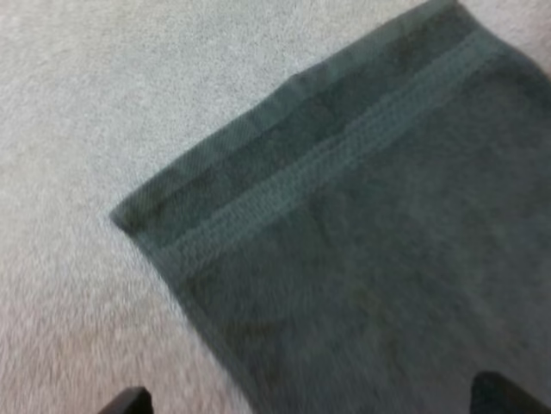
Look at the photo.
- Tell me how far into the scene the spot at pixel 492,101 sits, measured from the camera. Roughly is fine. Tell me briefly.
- Looks like 35 centimeters.
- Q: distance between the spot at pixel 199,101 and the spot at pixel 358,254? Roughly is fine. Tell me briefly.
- ~14 centimeters
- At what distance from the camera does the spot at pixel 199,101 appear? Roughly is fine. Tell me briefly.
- 34 centimeters, roughly.
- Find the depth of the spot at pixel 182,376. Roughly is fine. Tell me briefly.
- Its depth is about 30 centimeters.
